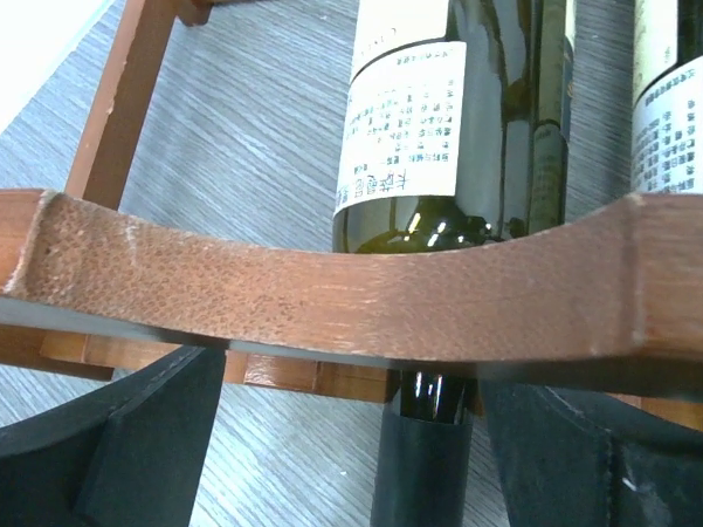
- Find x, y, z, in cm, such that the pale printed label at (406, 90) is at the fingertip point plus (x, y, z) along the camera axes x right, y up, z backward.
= (1.7, 7.4, 0.5)
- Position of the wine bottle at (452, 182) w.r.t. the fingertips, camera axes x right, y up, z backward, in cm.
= (2.8, 4.6, 1.5)
